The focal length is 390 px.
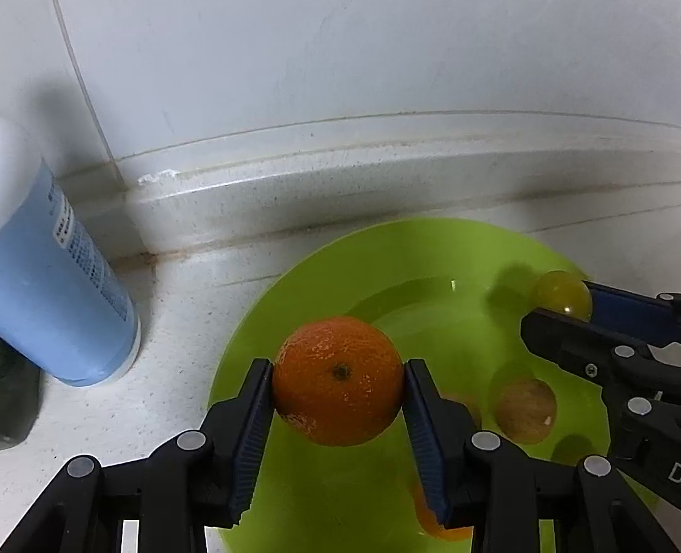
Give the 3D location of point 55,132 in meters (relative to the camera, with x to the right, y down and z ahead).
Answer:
(-0.139, -0.070, 0.140)

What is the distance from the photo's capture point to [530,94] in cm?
19.4

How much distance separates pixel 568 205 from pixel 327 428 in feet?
0.82

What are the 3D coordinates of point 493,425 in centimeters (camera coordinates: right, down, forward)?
(7.0, 6.8, 15.7)

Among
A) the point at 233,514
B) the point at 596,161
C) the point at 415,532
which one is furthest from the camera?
the point at 596,161

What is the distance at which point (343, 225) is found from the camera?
0.23m

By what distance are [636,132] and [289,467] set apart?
34.5 cm

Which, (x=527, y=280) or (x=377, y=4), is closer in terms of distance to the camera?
(x=377, y=4)

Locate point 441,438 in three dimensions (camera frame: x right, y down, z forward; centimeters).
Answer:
(2.3, 3.7, 8.1)

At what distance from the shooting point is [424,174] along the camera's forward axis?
0.21 meters

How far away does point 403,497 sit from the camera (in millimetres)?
140

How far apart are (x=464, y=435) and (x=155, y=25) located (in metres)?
0.18

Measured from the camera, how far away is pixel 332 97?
0.17m

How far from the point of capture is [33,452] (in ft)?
0.45

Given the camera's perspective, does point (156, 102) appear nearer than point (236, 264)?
Yes

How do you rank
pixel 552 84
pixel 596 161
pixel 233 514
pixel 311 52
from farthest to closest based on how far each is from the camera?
pixel 596 161 → pixel 552 84 → pixel 311 52 → pixel 233 514

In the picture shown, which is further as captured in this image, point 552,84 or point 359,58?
point 552,84

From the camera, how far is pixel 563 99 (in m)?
0.20

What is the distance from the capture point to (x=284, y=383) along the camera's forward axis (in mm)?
104

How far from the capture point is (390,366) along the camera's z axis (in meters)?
0.11

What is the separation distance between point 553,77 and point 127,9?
0.23 metres

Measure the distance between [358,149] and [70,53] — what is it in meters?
0.15

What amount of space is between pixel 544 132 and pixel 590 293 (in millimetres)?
133
